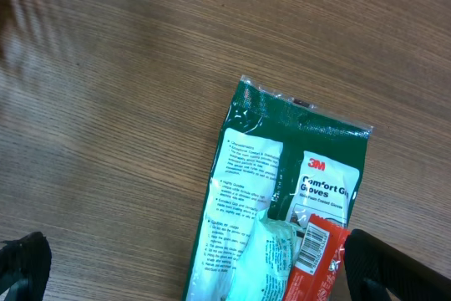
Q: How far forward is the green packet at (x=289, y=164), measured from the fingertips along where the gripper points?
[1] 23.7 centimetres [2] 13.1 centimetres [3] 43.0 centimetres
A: 2
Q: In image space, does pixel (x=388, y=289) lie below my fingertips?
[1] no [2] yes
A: 2
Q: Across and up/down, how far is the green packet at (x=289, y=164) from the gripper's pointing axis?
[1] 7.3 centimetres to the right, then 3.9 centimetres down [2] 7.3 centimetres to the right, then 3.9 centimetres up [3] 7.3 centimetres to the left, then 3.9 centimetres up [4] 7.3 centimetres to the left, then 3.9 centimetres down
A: 1
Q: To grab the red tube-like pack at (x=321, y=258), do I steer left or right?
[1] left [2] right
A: 2
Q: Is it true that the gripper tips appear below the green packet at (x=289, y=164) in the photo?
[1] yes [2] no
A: 1
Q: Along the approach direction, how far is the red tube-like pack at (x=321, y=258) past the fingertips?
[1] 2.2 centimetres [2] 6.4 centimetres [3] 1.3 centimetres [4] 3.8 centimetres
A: 2
